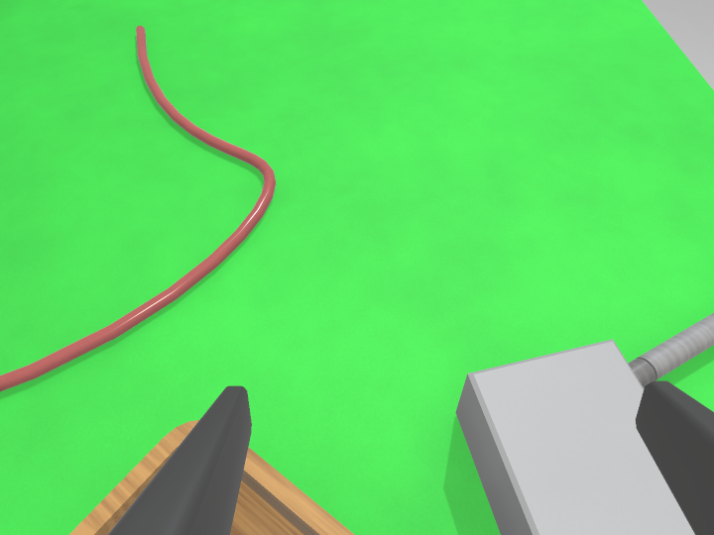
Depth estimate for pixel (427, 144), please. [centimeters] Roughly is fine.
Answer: 27 centimeters
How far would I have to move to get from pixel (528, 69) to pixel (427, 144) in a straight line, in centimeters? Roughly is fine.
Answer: 9 centimeters
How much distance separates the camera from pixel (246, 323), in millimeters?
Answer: 206 millimeters
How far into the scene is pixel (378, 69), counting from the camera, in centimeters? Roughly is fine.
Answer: 32 centimeters
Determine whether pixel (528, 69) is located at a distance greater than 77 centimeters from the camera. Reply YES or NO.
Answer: NO
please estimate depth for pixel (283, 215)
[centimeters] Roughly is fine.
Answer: 24 centimeters
